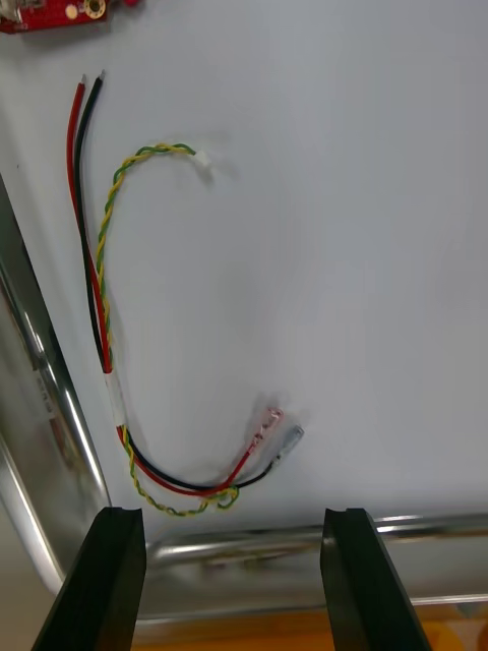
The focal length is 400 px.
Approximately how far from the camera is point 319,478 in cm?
16.5

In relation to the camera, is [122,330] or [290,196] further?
[122,330]

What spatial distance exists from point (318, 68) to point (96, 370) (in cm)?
13.1

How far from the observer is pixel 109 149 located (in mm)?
133

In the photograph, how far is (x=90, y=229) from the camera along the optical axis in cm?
14.2

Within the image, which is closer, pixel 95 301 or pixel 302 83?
pixel 302 83

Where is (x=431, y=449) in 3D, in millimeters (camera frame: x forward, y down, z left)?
(156, 48, -77)

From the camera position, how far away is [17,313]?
149 millimetres

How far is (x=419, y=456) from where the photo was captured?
0.516 feet

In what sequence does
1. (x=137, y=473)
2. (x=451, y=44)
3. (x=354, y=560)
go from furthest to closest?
(x=137, y=473)
(x=451, y=44)
(x=354, y=560)

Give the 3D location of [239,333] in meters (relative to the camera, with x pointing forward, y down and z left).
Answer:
(0.149, 0.003, -0.002)

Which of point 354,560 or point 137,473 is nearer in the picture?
point 354,560

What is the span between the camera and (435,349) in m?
0.143

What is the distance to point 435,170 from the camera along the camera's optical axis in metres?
0.126

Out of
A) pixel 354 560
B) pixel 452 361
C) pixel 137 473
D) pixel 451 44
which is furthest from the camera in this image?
pixel 137 473

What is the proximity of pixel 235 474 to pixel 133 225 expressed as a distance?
0.349 ft

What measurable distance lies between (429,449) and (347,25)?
0.486 feet

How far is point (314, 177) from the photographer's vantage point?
130mm

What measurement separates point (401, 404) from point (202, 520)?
0.325 feet

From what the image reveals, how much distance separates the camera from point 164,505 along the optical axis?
0.177 m

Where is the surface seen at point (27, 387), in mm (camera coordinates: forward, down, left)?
(149, 23, 77)

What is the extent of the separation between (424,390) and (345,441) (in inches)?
1.42

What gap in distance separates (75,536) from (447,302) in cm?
17.0
